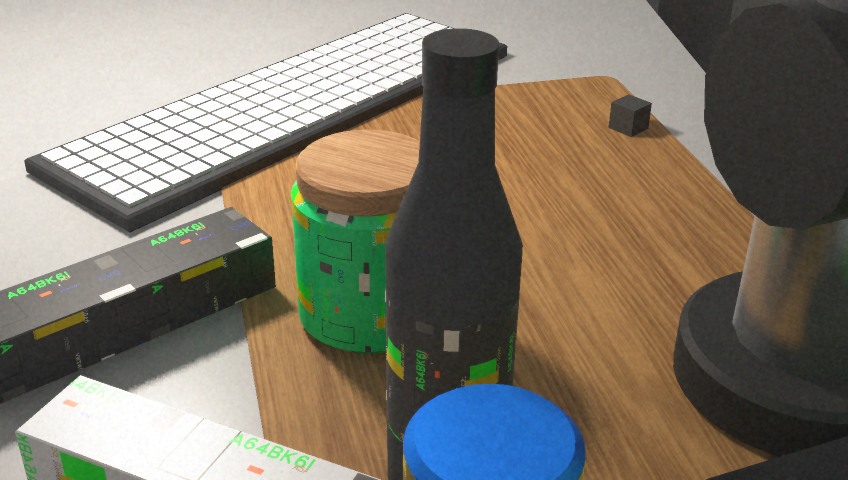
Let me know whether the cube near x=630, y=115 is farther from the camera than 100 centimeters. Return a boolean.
false

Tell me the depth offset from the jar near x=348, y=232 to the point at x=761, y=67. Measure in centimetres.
-7.9

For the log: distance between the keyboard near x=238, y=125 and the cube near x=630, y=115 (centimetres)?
31.7

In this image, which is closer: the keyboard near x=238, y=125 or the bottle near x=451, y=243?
bottle

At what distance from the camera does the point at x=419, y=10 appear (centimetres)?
111.2

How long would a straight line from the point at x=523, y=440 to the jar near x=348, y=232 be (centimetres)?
21.5

